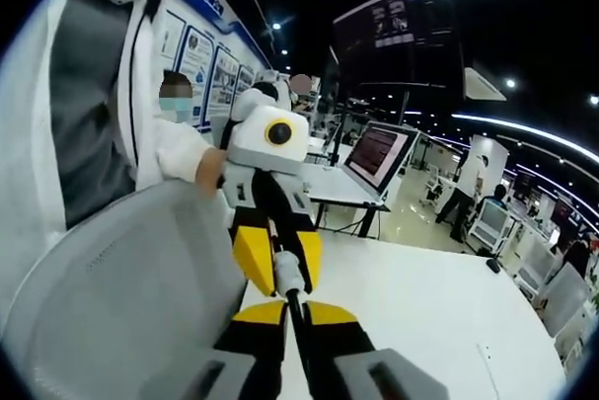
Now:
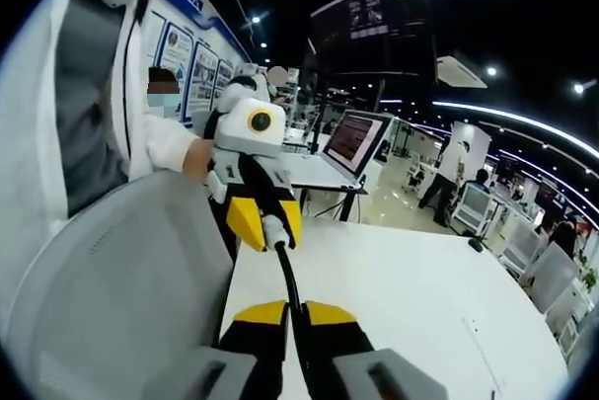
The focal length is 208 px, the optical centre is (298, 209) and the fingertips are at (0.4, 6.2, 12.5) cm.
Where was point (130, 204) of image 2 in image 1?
[136, 216]
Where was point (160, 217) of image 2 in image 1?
[169, 229]
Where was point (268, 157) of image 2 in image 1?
[288, 174]
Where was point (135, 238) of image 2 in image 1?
[141, 251]
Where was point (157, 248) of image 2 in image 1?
[165, 262]
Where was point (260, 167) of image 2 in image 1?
[277, 186]
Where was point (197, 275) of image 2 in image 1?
[207, 290]
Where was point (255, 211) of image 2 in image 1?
[265, 246]
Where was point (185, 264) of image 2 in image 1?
[194, 279]
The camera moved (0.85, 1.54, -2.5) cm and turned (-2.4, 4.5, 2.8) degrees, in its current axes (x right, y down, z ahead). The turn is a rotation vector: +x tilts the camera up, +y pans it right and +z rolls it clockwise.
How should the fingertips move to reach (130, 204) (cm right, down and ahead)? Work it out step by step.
Same point in image 1: (136, 216)
Lens distortion: too large to triangulate
Estimated depth ≈ 20.1 cm
Right of the camera ≈ -21.4 cm
Down from the camera ≈ -0.6 cm
Offset = (right, down, depth) − fingertips = (-21.4, -0.6, 20.1) − (0.4, 6.2, 12.5) = (-21.8, -6.8, 7.6) cm
Is that point where the fingertips would close? no
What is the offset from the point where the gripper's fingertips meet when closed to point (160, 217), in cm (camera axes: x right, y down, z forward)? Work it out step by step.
Same point in image 1: (169, 229)
Lens distortion: too large to triangulate
Estimated depth ≈ 25.6 cm
Right of the camera ≈ -20.3 cm
Down from the camera ≈ 1.2 cm
Offset = (right, down, depth) − fingertips = (-20.3, 1.2, 25.6) − (0.4, 6.2, 12.5) = (-20.7, -5.0, 13.1) cm
Is that point where the fingertips would close? no
